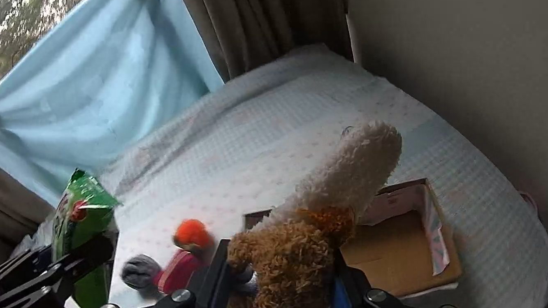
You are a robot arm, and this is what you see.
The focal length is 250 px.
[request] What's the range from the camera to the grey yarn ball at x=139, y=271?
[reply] Looks like 18.0 inches.
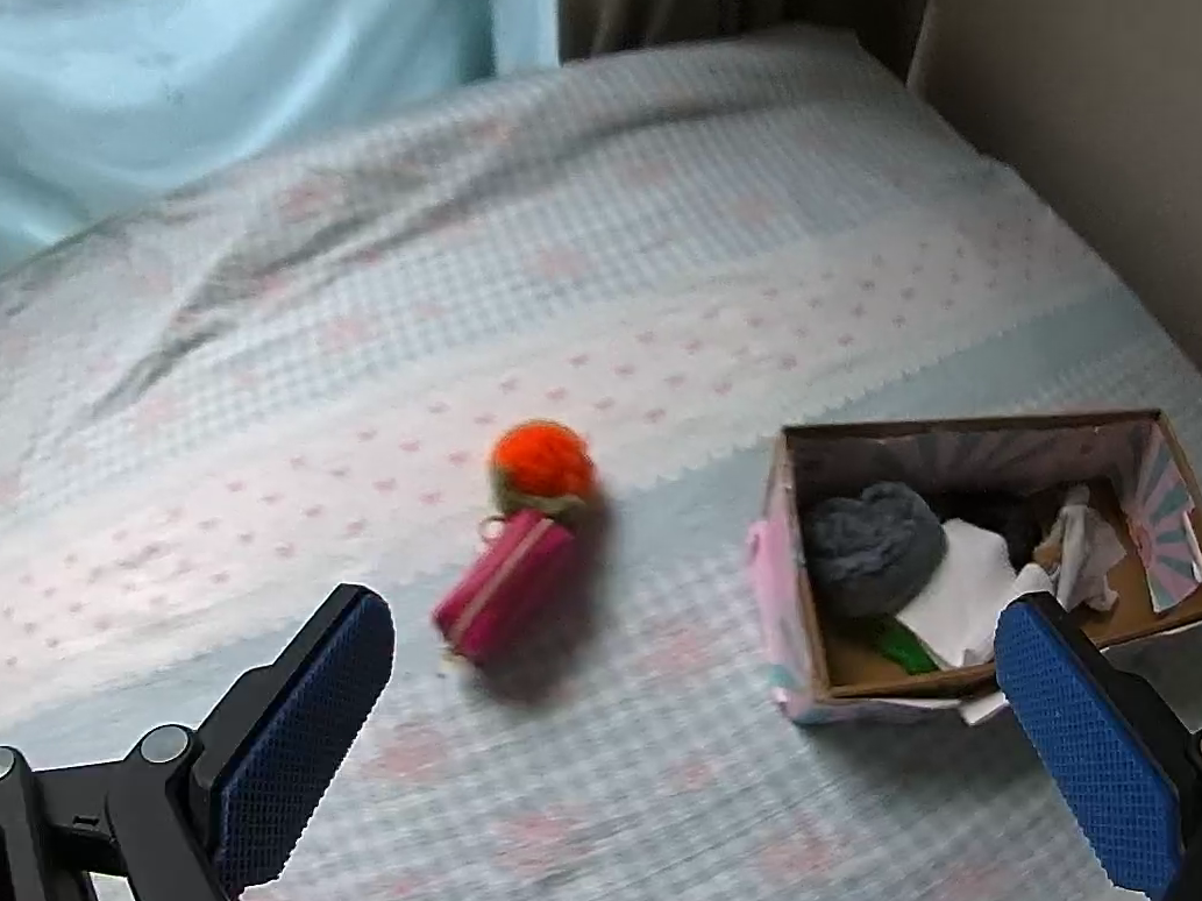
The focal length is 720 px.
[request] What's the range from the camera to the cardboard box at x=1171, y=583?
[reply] Looks like 17.1 inches.
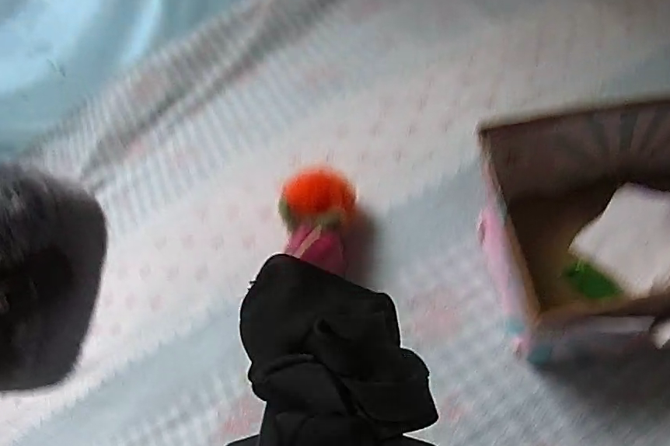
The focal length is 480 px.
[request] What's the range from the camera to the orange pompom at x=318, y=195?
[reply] Looks like 16.3 inches.
